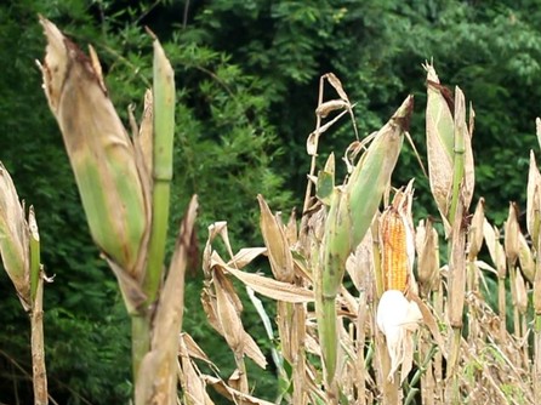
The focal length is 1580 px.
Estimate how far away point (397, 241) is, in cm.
302.9
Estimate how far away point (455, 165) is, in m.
3.003
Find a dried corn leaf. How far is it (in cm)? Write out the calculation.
Pixel: (398, 329)
Endpoints: (394, 290), (400, 381)
Span in the image = sqrt((400 - 394)**2 + (381 - 290)**2) = 91 px
Physical span ~ 16.8 cm
Distance = focal length * physical span / span in the image = 1580 * 16.8 / 91 = 291.7 cm
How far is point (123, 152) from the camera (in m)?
2.161
